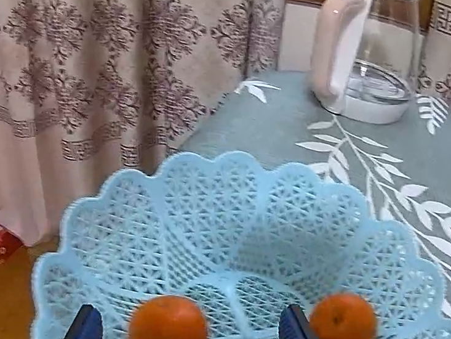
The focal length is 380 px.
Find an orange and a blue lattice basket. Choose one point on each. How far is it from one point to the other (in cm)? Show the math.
Orange: pixel (168, 326), depth ~ 16.9 cm
Blue lattice basket: pixel (240, 238), depth ~ 25.0 cm
Gap in the image plane ~ 5.7 cm
Depth gap = 25.0 - 16.9 = 8.1 cm
Distance = sqrt(gap in the image plane**2 + depth gap**2) = sqrt(5.7**2 + 8.1**2) = 9.9 cm
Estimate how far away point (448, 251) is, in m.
0.266
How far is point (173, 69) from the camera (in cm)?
69.1
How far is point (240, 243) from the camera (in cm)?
24.9
